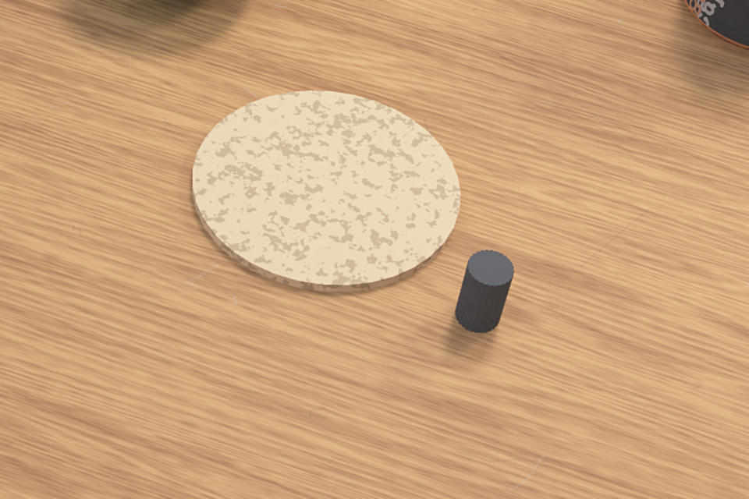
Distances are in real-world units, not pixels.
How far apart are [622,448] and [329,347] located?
0.353ft

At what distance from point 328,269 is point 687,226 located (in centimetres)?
14.9

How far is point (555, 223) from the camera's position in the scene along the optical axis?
54.0 centimetres

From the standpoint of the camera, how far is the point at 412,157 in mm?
549

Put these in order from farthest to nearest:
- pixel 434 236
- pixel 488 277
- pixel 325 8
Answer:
pixel 325 8 > pixel 434 236 > pixel 488 277

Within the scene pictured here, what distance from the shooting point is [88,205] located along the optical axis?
20.32 inches

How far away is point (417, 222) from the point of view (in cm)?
52.5

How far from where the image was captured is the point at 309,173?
1.758 feet

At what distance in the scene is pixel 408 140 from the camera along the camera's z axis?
555mm

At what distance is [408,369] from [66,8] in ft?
0.758

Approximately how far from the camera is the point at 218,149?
21.20 inches

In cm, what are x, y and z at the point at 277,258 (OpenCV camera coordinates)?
(-3.6, 0.3, 50.5)

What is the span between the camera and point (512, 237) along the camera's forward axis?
1.745 feet

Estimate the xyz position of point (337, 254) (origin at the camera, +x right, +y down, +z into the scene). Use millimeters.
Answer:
(-14, 2, 510)

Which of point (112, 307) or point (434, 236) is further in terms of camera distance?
point (434, 236)

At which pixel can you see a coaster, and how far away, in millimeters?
(325, 191), 530 millimeters

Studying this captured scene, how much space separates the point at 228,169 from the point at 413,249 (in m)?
0.080

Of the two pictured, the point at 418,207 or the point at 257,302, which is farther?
the point at 418,207
